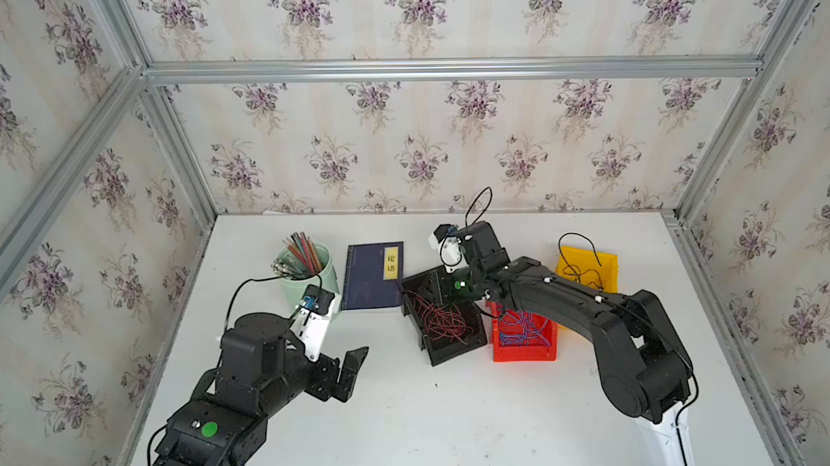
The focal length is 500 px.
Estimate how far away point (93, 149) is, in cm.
79.3
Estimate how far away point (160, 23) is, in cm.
91.5
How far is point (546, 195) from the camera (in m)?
1.242
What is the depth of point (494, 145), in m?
1.133
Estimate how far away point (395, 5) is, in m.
0.907
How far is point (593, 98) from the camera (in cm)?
106.0
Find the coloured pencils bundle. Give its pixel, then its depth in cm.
(300, 257), 97.7 cm
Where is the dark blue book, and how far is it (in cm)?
(374, 274), 109.5 cm
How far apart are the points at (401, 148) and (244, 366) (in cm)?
74.1
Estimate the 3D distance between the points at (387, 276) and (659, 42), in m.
0.716
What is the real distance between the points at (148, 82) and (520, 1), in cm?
71.3
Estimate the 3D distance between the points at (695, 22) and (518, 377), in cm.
74.3
